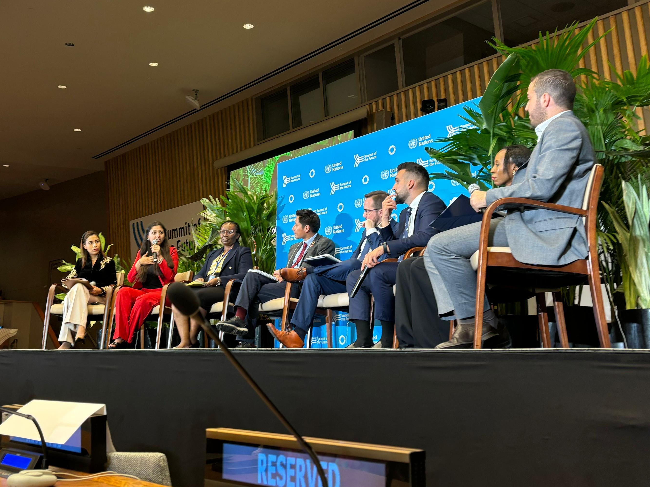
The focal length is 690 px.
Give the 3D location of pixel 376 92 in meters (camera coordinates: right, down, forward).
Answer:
(0.54, -1.60, 7.29)

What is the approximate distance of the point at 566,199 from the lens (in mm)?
2426

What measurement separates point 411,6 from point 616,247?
15.4 ft

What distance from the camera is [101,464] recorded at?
1.64 m

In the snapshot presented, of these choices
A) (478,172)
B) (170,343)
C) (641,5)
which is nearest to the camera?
(478,172)

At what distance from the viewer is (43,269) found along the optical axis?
47.1 feet

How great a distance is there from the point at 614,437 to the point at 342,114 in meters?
6.30

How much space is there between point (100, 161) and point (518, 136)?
996 centimetres

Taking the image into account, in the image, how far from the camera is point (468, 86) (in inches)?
253

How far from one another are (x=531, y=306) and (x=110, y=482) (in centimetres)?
312

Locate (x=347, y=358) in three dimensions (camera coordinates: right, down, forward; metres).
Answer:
(0.06, 0.31, 1.89)

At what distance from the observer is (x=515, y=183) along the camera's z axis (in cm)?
251

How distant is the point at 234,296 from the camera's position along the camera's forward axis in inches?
183

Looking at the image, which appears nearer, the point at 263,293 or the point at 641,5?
the point at 263,293

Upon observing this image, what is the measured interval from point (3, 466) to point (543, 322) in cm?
197

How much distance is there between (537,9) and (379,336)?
3248 millimetres

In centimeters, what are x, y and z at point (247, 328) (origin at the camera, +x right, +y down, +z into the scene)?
(-50, 54, 445)

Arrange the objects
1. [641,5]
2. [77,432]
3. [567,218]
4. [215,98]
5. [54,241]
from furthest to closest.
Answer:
[54,241]
[215,98]
[641,5]
[567,218]
[77,432]

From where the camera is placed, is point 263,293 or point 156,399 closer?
point 156,399

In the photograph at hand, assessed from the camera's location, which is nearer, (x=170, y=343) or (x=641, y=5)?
(x=170, y=343)

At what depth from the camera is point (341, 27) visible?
7047 millimetres

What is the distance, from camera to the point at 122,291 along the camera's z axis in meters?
4.93

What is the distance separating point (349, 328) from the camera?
18.5 ft
